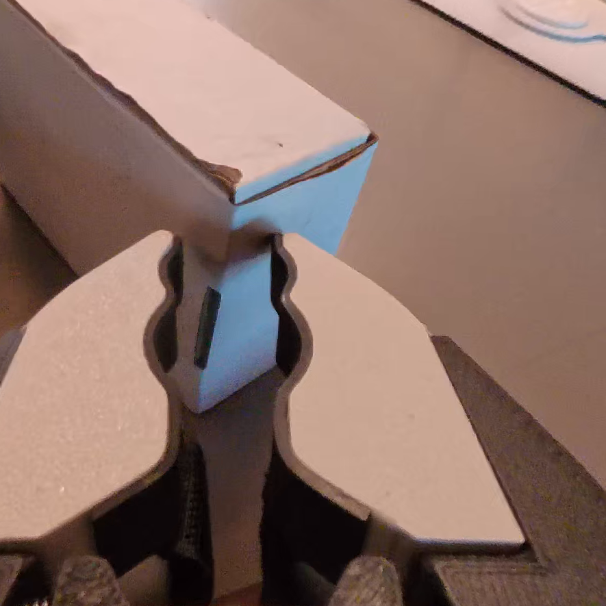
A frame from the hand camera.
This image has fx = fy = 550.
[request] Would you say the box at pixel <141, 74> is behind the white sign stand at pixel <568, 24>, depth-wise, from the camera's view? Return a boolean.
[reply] false
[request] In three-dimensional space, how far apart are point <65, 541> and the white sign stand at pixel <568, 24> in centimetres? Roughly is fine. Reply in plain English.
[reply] About 53 cm apart.
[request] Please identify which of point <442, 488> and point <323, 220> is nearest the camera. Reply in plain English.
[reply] Point <442, 488> is nearer.
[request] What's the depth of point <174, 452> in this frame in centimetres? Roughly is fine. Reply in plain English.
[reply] Its depth is about 7 cm.
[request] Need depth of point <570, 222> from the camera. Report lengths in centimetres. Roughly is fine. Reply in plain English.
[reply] Approximately 32 cm.
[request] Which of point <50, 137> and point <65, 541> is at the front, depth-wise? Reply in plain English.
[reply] Point <65, 541>, it seems.
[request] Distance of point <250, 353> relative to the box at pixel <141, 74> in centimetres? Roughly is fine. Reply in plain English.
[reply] approx 9 cm
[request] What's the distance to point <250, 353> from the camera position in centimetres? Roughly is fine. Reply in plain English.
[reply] It's about 19 cm away.
